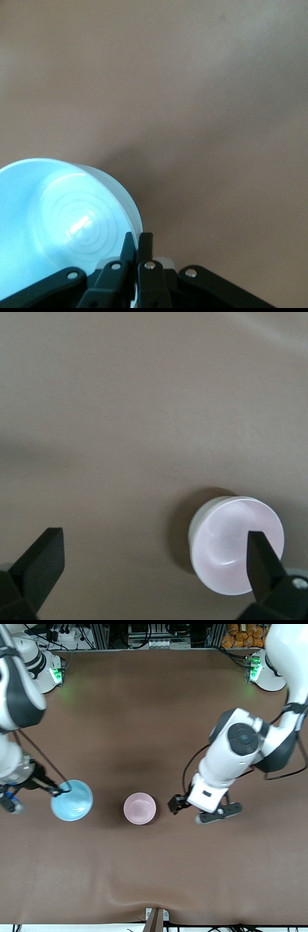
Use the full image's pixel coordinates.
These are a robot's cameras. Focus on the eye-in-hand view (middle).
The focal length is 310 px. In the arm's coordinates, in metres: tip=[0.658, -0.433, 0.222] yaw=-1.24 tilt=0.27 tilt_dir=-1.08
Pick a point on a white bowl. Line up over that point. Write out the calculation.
White bowl: pixel (193, 536)
Going straight down, the gripper lands at: (118, 475)
Error right in the picture ≈ 0.082 m
Error up in the picture ≈ -0.070 m
Picture right, in the arm's axes = (cos(yaw), sin(yaw)) = (cos(-1.24), sin(-1.24)) = (0.325, -0.946)
Picture up, in the arm's axes = (-sin(yaw), cos(yaw)) = (0.946, 0.325)
Move = error right * picture right + error up * picture up = 0.082 * (0.325, -0.946) + (-0.070) * (0.946, 0.325) = (-0.040, -0.100) m
Target = tip + move = (0.658, -0.433) + (-0.040, -0.100) = (0.618, -0.533) m
Distance to move = sqrt((-0.040)^2 + (-0.100)^2) = 0.108 m
Lined up already (within 0.02 m)? 0.108 >= 0.02, so no
